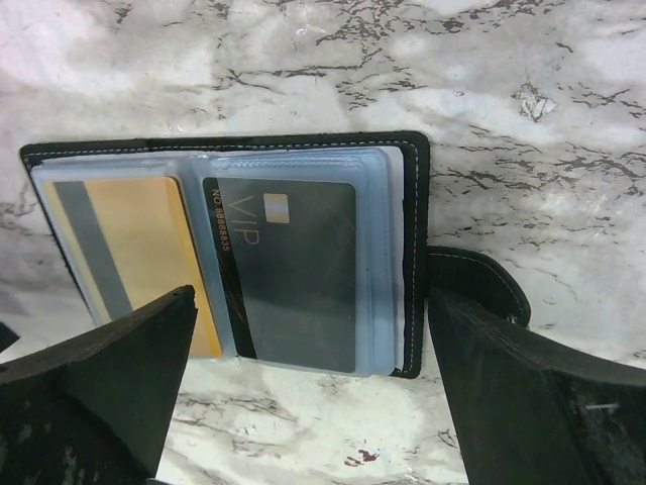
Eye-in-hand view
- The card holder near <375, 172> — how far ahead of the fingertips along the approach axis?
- approximately 1.6 cm
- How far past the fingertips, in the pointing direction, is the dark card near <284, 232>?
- approximately 1.2 cm
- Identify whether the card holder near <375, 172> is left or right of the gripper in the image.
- right
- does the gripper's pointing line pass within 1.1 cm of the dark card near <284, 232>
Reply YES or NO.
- NO
